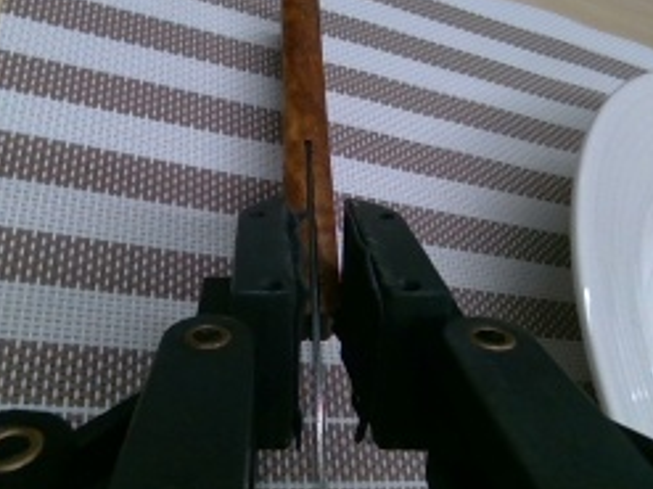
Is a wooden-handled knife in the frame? yes
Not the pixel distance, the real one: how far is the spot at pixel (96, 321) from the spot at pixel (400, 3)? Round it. approximately 6 in
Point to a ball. not in view
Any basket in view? no
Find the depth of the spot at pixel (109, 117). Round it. approximately 5 in
